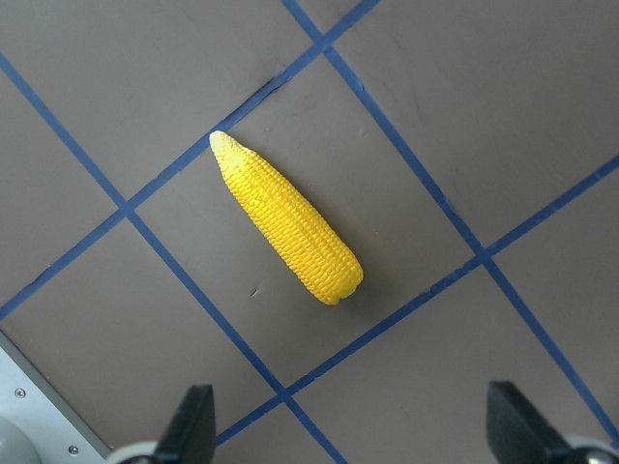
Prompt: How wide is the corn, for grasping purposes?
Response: 4.6 centimeters or so.

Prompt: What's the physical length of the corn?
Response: close to 18.3 centimeters

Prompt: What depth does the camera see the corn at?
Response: I'd say 37.5 centimeters.

